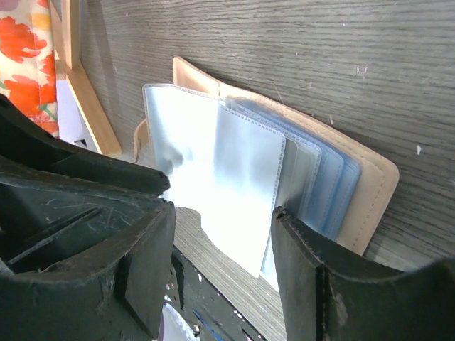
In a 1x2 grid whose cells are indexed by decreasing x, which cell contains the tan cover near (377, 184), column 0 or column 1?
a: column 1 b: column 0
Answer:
b
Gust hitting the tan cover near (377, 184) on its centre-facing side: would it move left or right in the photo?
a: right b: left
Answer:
a
